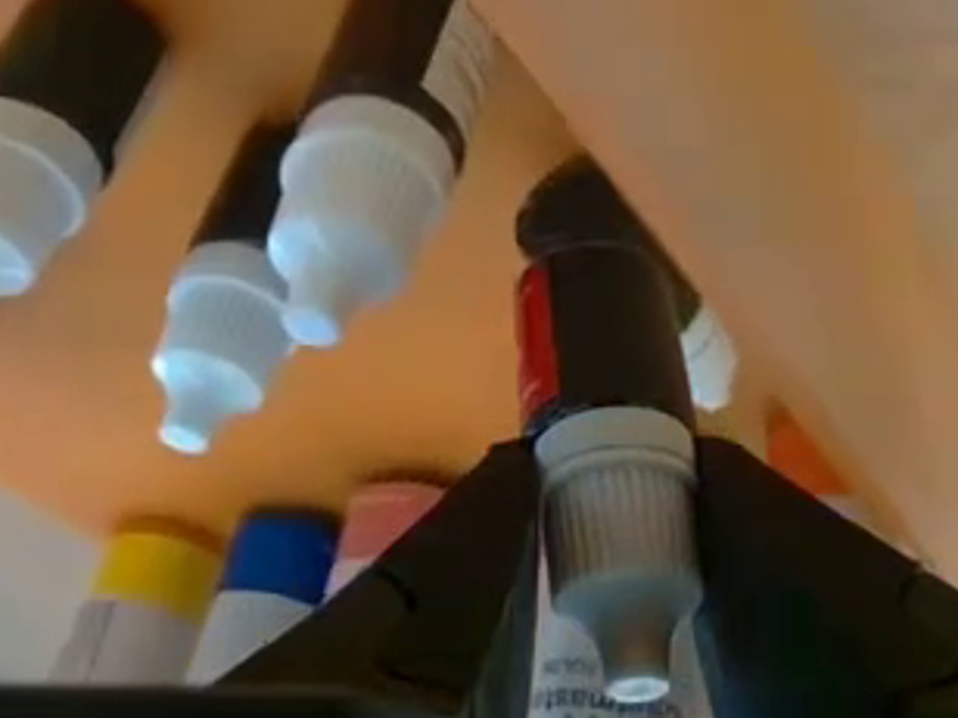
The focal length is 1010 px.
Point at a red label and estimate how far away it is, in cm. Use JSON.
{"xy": [533, 290], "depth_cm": 11.4}
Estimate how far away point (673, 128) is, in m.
0.127
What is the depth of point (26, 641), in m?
0.377
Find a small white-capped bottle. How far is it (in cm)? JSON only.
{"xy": [374, 156], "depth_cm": 10.9}
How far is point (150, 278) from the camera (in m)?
0.183
